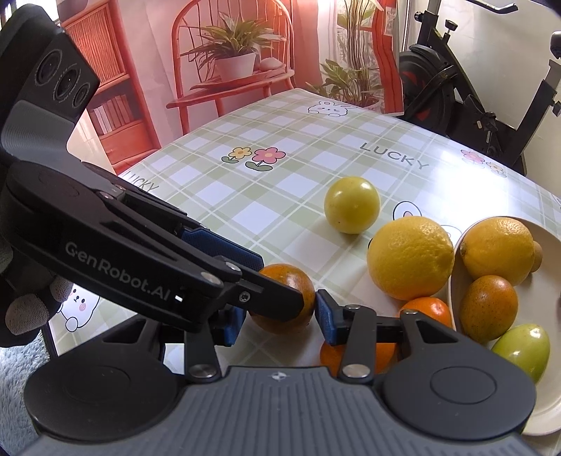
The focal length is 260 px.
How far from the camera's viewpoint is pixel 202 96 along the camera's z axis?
2.406ft

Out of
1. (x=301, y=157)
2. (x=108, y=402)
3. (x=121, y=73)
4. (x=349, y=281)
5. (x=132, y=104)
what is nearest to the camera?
(x=108, y=402)

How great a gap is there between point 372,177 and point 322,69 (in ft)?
2.648

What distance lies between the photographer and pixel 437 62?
0.747 metres

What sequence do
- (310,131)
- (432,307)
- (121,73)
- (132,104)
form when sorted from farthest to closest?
(132,104)
(121,73)
(310,131)
(432,307)

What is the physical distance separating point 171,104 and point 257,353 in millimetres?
796

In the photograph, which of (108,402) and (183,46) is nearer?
(108,402)

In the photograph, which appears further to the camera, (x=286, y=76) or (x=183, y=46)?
(x=286, y=76)

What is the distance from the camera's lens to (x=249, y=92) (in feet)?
2.618

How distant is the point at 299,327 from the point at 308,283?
0.084 feet

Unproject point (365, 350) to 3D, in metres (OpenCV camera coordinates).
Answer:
(0.025, 0.034, 0.067)

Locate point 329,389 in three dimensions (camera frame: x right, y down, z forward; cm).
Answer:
(1.1, 3.5, 4.9)

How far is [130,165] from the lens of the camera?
0.782 metres

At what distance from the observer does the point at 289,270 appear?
0.457ft

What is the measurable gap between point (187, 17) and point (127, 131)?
0.410 meters

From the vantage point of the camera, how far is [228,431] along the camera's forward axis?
36 mm

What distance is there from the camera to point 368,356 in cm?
6.3

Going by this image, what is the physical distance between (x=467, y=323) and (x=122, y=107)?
0.917m

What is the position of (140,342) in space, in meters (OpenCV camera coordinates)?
(-0.040, 0.032, 0.064)

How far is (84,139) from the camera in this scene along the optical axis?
65.5cm

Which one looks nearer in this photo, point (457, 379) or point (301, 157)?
point (457, 379)

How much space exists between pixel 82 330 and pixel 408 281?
25.6cm

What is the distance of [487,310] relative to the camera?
4.50 inches
